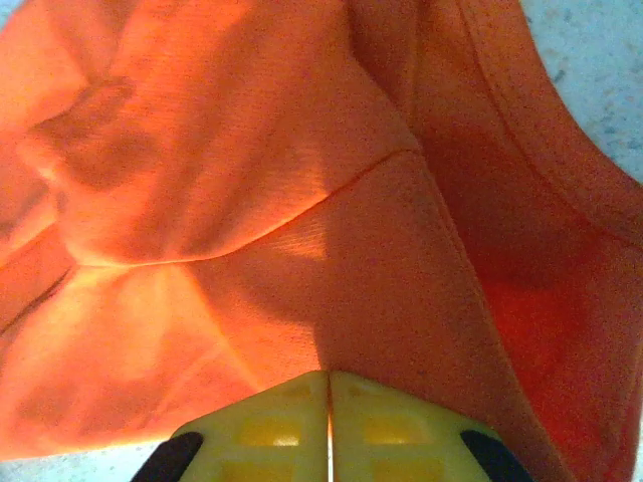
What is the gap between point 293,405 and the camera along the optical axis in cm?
7.3

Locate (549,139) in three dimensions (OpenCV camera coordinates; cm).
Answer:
(6.0, -2.8, 10.4)

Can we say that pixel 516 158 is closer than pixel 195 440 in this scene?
No

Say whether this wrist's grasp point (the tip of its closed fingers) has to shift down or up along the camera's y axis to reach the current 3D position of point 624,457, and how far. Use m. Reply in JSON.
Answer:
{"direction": "down", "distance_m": 0.018}

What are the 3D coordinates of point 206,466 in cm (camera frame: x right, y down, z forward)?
(-1.7, 3.2, 5.5)

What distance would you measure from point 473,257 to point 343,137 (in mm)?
51

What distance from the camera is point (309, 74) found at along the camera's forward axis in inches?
4.87

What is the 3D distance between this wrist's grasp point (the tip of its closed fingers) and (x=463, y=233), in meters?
0.058

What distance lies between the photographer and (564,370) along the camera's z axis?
103mm

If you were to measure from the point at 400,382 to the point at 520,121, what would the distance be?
7.6 centimetres

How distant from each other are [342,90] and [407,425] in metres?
0.093

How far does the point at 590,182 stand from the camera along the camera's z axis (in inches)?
3.96

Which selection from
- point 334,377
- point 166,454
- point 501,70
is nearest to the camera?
point 166,454

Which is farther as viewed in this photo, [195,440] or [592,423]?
[592,423]

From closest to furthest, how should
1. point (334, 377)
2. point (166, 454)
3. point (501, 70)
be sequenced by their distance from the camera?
1. point (166, 454)
2. point (334, 377)
3. point (501, 70)

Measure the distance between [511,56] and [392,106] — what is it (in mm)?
34

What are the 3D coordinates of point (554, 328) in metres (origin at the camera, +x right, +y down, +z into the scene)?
(0.062, 0.022, 0.105)

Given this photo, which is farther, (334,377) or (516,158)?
(516,158)

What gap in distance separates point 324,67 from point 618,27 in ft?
0.253

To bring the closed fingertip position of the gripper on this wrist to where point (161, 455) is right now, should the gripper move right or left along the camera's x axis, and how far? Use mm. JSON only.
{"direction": "left", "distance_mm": 25}

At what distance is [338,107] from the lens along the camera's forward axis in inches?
4.65

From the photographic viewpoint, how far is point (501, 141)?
4.29 inches

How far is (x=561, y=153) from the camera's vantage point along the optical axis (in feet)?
0.337

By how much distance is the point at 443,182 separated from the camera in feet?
0.380

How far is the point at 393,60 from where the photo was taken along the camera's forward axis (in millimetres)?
116

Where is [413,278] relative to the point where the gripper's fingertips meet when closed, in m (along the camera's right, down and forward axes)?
(0.021, -0.026, 0.005)
